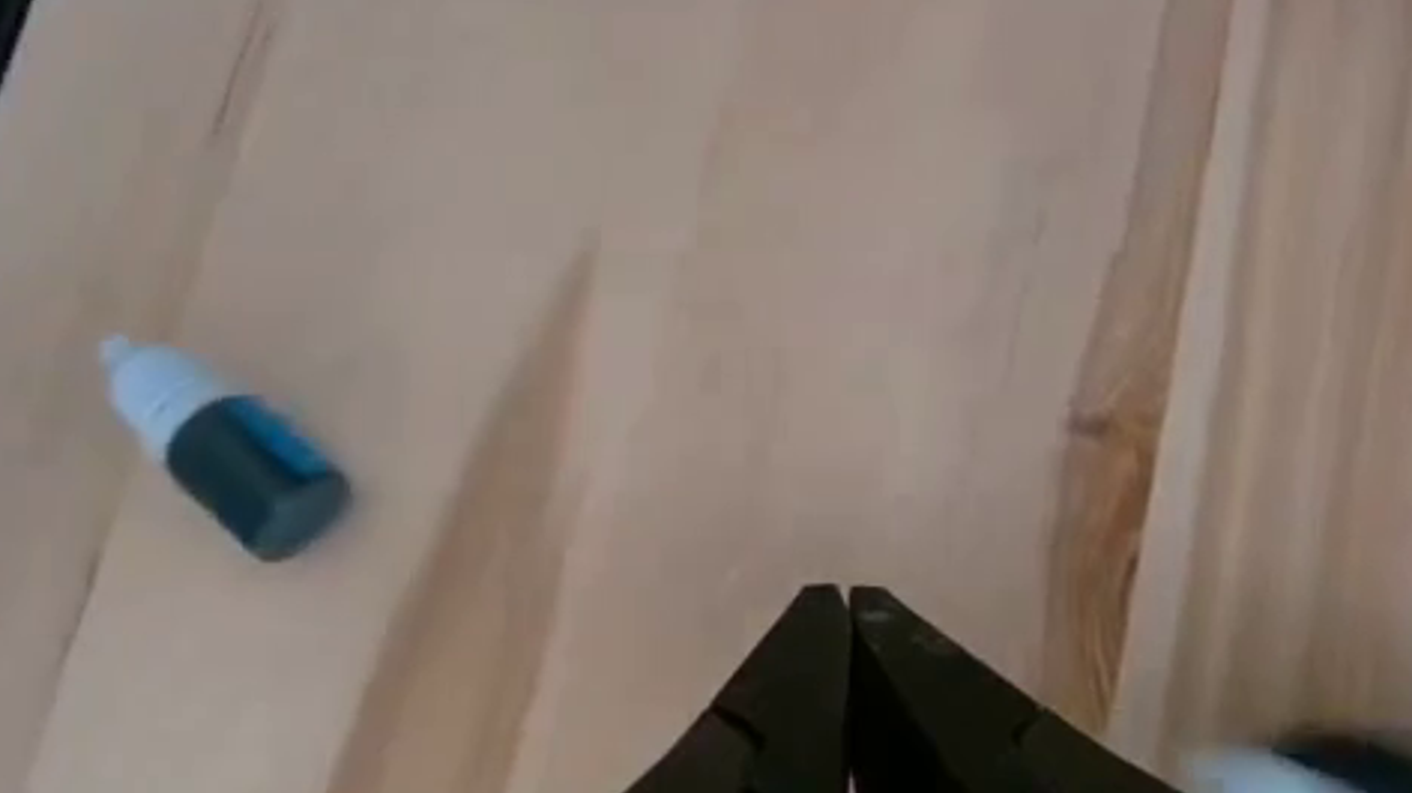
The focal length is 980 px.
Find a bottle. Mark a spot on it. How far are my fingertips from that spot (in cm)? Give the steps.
Where the fingertips would meet: at (860, 627), depth ~ 10.9 cm
Bottle: at (249, 468), depth ~ 15.5 cm
Forward = object depth - fingertip depth = 15.5 - 10.9 = 4.6 cm
Right of the fingertips ~ -9.3 cm
Down from the fingertips ~ -1.7 cm
Distance = sqrt(forward**2 + right**2 + down**2) = sqrt(4.6**2 + (-9.3)**2 + (-1.7)**2) = 10.5 cm
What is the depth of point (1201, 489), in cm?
16.3
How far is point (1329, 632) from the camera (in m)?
0.158
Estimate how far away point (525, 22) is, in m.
0.185
